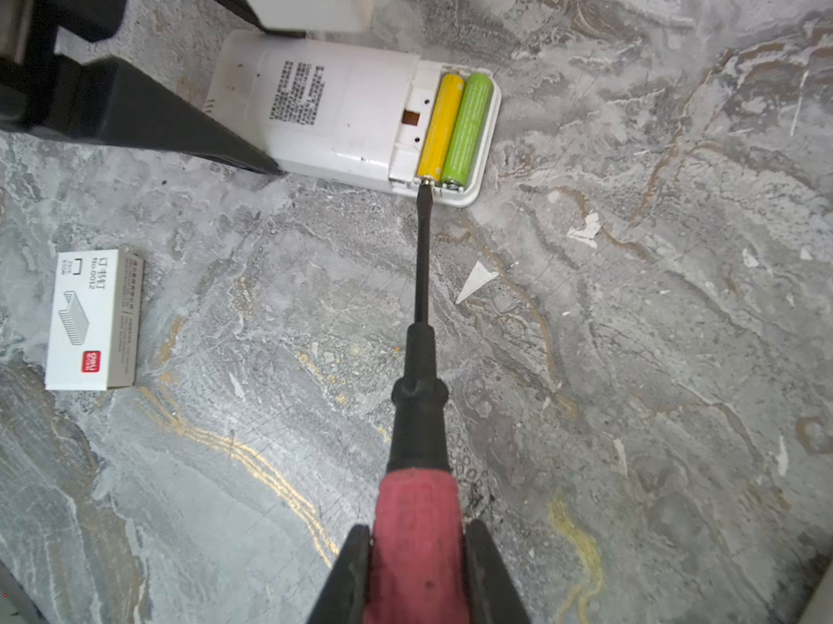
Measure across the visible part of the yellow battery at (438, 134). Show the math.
Physical size ≈ 4.2 cm
Endpoints: (427, 179), (455, 74)
Size in the image = √((455 − 427)² + (179 − 74)²) = 109 px
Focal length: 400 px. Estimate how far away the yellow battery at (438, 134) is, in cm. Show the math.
Depth = focal length × physical size ÷ size in the image = 400 × 4.2 ÷ 109 = 15.4 cm
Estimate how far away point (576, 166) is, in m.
0.17
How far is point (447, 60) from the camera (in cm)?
18.1
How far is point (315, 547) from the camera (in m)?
0.16
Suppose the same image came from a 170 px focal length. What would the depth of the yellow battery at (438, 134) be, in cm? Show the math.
Depth = focal length × physical size ÷ size in the image = 170 × 4.2 ÷ 109 = 6.6 cm
